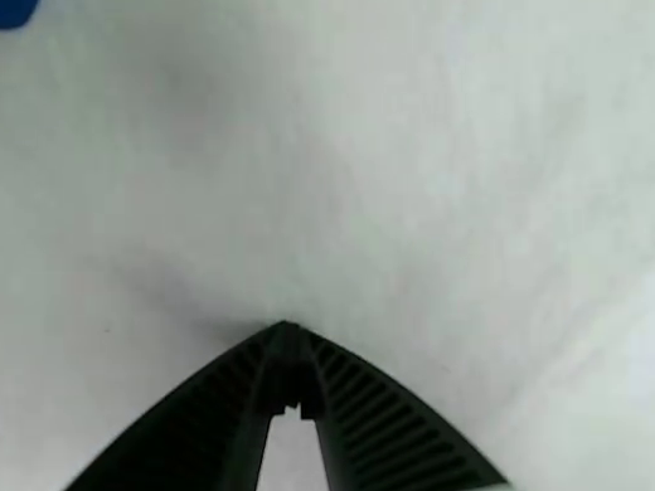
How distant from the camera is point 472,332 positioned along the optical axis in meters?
0.116

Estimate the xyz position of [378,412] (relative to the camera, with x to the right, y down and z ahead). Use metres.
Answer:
(0.009, 0.029, 0.099)

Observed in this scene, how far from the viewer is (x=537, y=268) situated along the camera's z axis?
111 millimetres

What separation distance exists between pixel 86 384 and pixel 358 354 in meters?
0.059

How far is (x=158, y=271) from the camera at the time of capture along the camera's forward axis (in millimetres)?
112

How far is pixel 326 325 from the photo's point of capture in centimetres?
11.6

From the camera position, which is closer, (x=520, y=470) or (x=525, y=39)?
(x=525, y=39)

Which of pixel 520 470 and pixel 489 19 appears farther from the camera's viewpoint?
pixel 520 470

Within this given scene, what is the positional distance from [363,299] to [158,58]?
0.190ft

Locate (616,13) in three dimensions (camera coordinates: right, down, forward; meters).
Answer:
(0.047, -0.038, 0.094)

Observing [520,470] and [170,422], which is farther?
[520,470]

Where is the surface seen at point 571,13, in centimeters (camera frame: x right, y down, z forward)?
(4.0, -3.8, 9.4)

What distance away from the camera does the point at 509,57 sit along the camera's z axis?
0.097 metres

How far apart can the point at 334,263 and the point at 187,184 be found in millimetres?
32

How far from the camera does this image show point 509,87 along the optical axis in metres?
0.098

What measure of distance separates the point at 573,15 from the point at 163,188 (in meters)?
0.077

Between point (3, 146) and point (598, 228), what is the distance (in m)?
0.111

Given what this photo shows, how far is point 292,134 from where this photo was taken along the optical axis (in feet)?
0.335

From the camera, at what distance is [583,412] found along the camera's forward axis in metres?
0.123

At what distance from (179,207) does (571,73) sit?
0.073 meters

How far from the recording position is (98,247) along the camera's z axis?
0.111m
